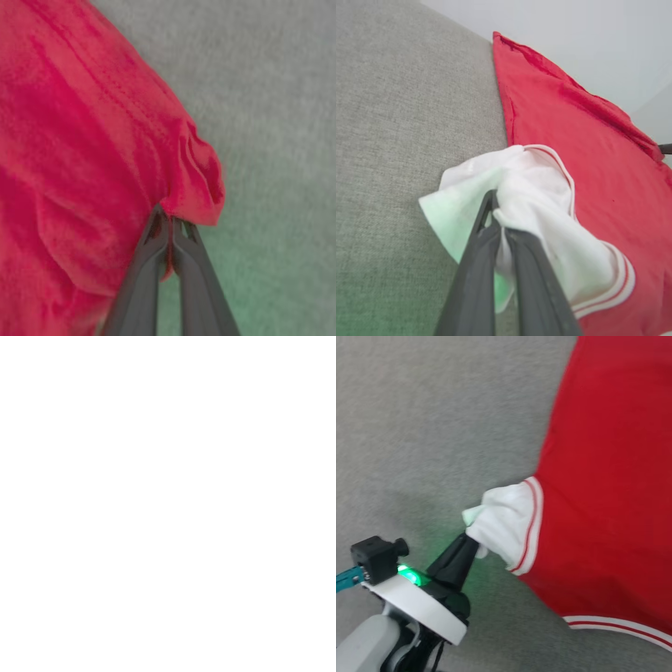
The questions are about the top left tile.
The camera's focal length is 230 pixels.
- Looking at this photo, what's the depth of point (x=273, y=52)? Tell me briefly.
- The depth is 13.6 cm.
- camera to the garment seen at (x=6, y=140) distance pls
Tell me briefly.
- Depth: 12.0 cm.
- Now find how far point (x=299, y=76) is from the garment seen at (x=6, y=140). Tell me briefly.
- Looks like 17.0 cm.
- camera to point (x=244, y=39) distance pls
Tell me briefly.
- It's roughly 13.6 cm from the lens.
- Which is the far one, point (x=323, y=74) or point (x=56, y=211)? Tell me briefly.
- Point (x=323, y=74) is further.
